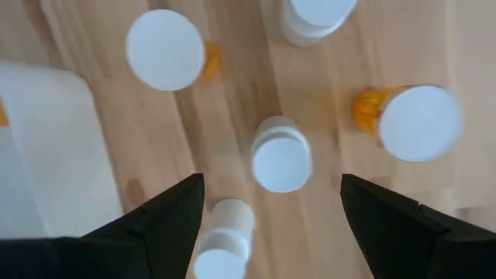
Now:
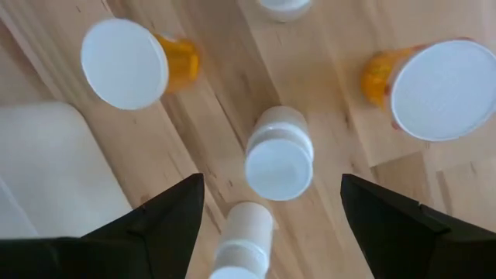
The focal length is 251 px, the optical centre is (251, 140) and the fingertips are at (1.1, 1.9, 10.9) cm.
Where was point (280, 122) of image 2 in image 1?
[286, 127]
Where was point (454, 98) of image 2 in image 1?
[427, 129]
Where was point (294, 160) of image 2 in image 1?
[299, 159]
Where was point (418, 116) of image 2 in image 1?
[400, 138]
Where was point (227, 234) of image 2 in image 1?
[214, 223]
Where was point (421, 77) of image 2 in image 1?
[406, 108]
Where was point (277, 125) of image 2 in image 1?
[284, 129]
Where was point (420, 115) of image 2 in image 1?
[401, 138]
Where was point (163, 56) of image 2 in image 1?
[203, 51]
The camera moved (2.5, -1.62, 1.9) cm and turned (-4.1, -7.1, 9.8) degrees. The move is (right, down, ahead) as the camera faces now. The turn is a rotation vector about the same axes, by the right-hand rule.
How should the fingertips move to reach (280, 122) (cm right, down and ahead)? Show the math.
In image 1: (286, 127)
Lens distortion: small
Corrected for the turn = (286, 127) rotated by (4.1, 7.1, -9.8) degrees = (314, 100)
Shift in x = 314 - 280 = 34 px
Pixels from centre = 314 - 251 = 63 px
Depth = (focal length · move right - pixels from centre · move ahead) / shift = (251 · 2.5 - 63 · 1.9) / 34 = (627.5 - 119.7) / 34 = 507.8 / 34 = 14.9 cm
Right of the camera = (x - centre x) · depth / focal length = (280 - 251) · 14.9 / 251 = 1.7 cm
Down from the camera = (y - centre y) · depth / focal length = (122 - 140) · 14.9 / 251 = -1.1 cm
Offset = (right, down, depth) - fingertips = (1.7, -1.1, 14.9) - (1.1, 1.9, 10.9) = (0.6, -3.0, 4.0) cm
Between the fingers? no
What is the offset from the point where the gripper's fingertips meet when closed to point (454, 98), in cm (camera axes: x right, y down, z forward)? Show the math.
In image 1: (427, 129)
Lens distortion: small
Corrected for the turn = (427, 129) rotated by (4.1, 7.1, -9.8) degrees = (473, 73)
Shift in y = 73 - 98 = -25 px
Pixels from centre = 73 - 140 = -67 px
Depth = (focal length · move down - pixels from centre · move ahead) / shift = (251 · (-1.62) - (-67) · 1.9) / (-25) = (-406.62 - (-127.3)) / (-25) = -279.32 / (-25) = 11.2 cm
Right of the camera = (x - centre x) · depth / focal length = (454 - 251) · 11.2 / 251 = 9.1 cm
Down from the camera = (y - centre y) · depth / focal length = (98 - 140) · 11.2 / 251 = -1.9 cm
Offset = (right, down, depth) - fingertips = (9.1, -1.9, 11.2) - (1.1, 1.9, 10.9) = (8.0, -3.8, 0.3) cm
Between the fingers? no
